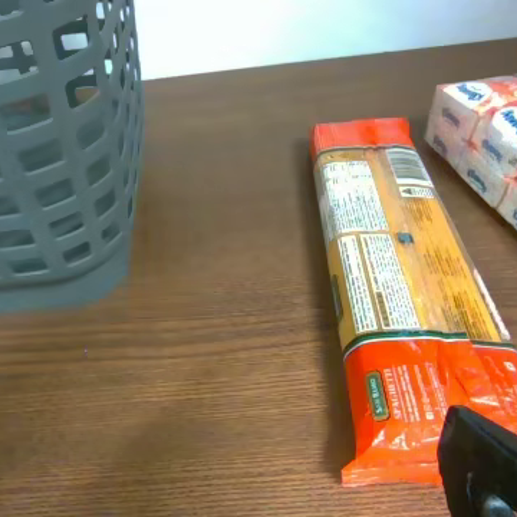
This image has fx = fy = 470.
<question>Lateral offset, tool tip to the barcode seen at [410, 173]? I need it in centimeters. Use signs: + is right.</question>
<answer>+14.4</answer>
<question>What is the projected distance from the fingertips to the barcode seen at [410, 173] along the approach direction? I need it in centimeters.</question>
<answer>26.3</answer>
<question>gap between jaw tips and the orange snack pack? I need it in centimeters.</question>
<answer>16.6</answer>
